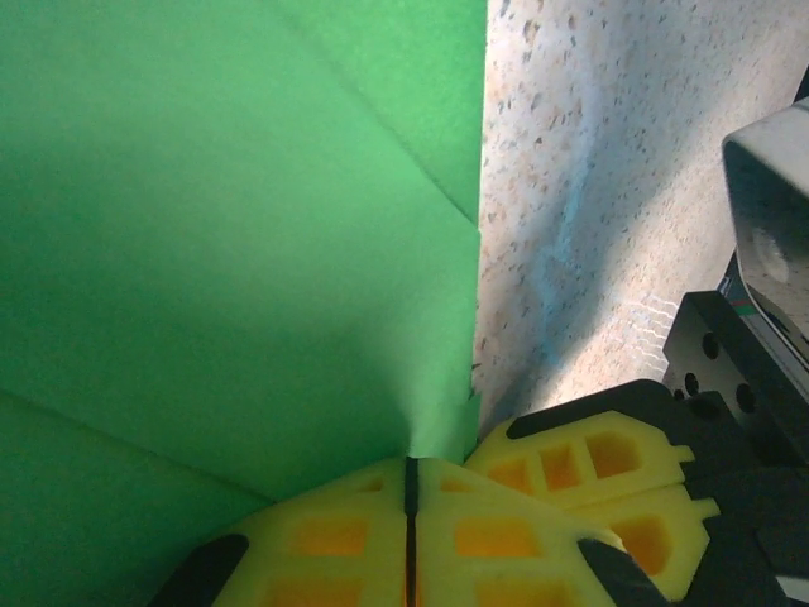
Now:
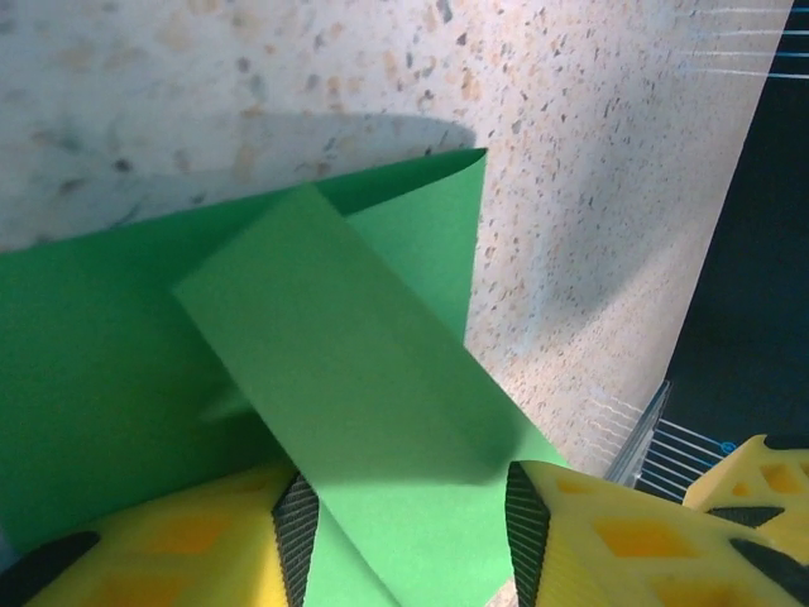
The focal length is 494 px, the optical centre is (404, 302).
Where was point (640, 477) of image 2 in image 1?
hidden
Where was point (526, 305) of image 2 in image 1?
[584, 146]
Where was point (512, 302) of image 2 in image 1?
[565, 138]
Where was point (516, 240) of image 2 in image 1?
[572, 23]
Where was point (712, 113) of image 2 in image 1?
out of view
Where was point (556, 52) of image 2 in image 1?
out of view
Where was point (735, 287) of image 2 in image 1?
out of view
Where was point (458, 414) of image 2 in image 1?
moved
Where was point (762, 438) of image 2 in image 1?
moved
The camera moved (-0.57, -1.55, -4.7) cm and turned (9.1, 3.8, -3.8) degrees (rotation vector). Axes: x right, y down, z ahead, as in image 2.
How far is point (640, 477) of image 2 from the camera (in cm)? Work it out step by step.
In image 1: hidden, so can't triangulate
Depth by eye ≈ 71.2 cm
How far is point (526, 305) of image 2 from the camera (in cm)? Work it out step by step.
In image 1: (584, 146)
Lens distortion: small
With the camera's turn undone = (584, 146) rotated by (-9.1, -3.8, 3.8) degrees = (549, 242)
Parallax in y = 242 − 305 = -63 px
Pixels from centre = 242 − 302 = -60 px
Depth = (focal length × move down − pixels from centre × move ahead) / parallax = (494 × (-1.55) − (-60) × (-4.7)) / (-63) = (-765.7 − 282) / (-63) = -1047.7 / (-63) = 16.6 cm
